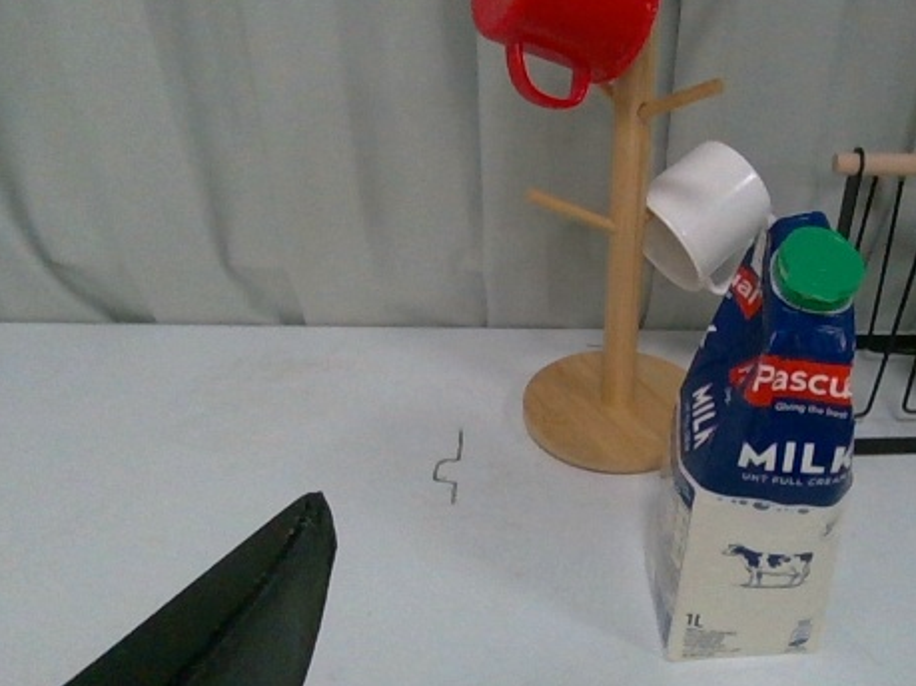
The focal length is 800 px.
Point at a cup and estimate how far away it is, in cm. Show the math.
Location: (711, 202)
Opposite edges: (664, 274), (740, 156)
Span in the image = √((740 - 664)² + (274 - 156)²) = 140 px
Physical span ≈ 8.4 cm
Distance from the camera = focal length · physical span / span in the image = 800 · 8.4 / 140 = 48.0 cm
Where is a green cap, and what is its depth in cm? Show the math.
Location: (817, 268)
Opposite edges: (778, 250), (856, 289)
Span in the image = √((856 - 778)² + (289 - 250)²) = 87 px
Physical span ≈ 3.0 cm
Distance from the camera = focal length · physical span / span in the image = 800 · 3.0 / 87 = 27.6 cm
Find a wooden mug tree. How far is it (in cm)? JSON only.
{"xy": [595, 407], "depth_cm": 53.3}
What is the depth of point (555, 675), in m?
0.38
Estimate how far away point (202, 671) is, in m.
0.07
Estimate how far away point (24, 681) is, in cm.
36.8
